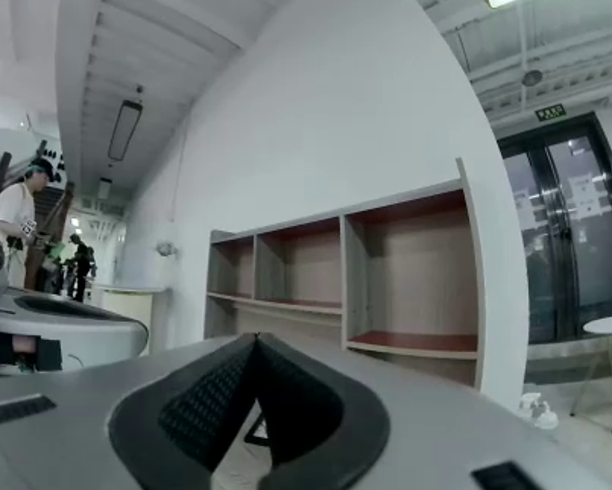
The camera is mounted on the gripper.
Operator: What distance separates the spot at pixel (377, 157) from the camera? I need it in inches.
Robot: 24.6 in
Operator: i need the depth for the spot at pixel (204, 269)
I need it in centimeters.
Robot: 118.3 cm
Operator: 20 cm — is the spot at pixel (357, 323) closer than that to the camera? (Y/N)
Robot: N
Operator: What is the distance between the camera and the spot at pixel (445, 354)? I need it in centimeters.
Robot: 35.8 cm
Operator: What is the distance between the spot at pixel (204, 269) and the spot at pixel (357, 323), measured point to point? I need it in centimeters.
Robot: 94.9 cm
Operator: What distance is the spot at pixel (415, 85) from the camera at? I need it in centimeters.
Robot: 55.6 cm
